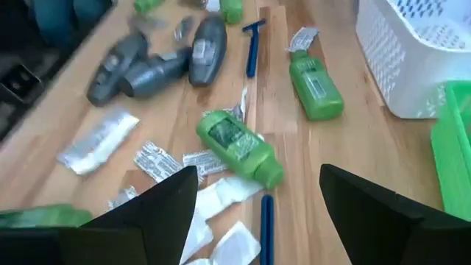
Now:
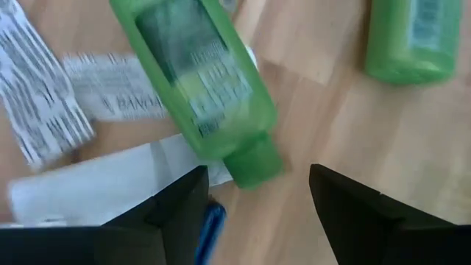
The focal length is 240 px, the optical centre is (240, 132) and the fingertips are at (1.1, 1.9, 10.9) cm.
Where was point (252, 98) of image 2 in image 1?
[259, 145]
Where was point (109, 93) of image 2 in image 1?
[201, 164]
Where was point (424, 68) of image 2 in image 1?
[331, 103]
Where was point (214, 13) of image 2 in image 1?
[236, 122]
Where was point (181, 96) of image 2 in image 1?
[230, 151]
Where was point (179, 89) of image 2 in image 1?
[229, 150]
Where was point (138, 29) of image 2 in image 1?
[209, 135]
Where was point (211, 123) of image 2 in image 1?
[244, 157]
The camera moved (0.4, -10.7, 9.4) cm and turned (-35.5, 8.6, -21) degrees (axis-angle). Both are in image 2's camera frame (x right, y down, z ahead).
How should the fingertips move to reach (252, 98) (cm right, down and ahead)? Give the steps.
In image 1: (259, 145)
Lens distortion: small
Without the rotation = (259, 145) rotated by (35.5, -8.6, 21) degrees = (247, -16)
Disparity in y = -16 - 98 = -114 px
Pixels from centre = -16 - 132 = -148 px
Depth = (focal length * move down - pixels from centre * move ahead) / disparity = (240 * (-10.7) - (-148) * 9.4) / (-114) = (-2568 - (-1391.2)) / (-114) = -1176.8 / (-114) = 10.3 cm
Right of the camera = (x - centre x) * depth / focal length = (252 - 240) * 10.3 / 240 = 0.5 cm
Down from the camera = (y - centre y) * depth / focal length = (98 - 132) * 10.3 / 240 = -1.5 cm
Offset = (right, down, depth) - fingertips = (0.5, -1.5, 10.3) - (1.1, 1.9, 10.9) = (-0.6, -3.4, -0.6) cm
Would the fingertips close on that exact spot? no
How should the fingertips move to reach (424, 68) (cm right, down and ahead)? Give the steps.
In image 1: (331, 103)
Lens distortion: small
Without the rotation = (331, 103) rotated by (35.5, -8.6, 21) degrees = (346, -33)
Disparity in y = -33 - 68 = -101 px
Pixels from centre = -33 - 132 = -165 px
Depth = (focal length * move down - pixels from centre * move ahead) / disparity = (240 * (-10.7) - (-165) * 9.4) / (-101) = (-2568 - (-1551)) / (-101) = -1017 / (-101) = 10.1 cm
Right of the camera = (x - centre x) * depth / focal length = (424 - 240) * 10.1 / 240 = 7.7 cm
Down from the camera = (y - centre y) * depth / focal length = (68 - 132) * 10.1 / 240 = -2.7 cm
Offset = (right, down, depth) - fingertips = (7.7, -2.7, 10.1) - (1.1, 1.9, 10.9) = (6.6, -4.6, -0.8) cm
Would the fingertips close on that exact spot? no
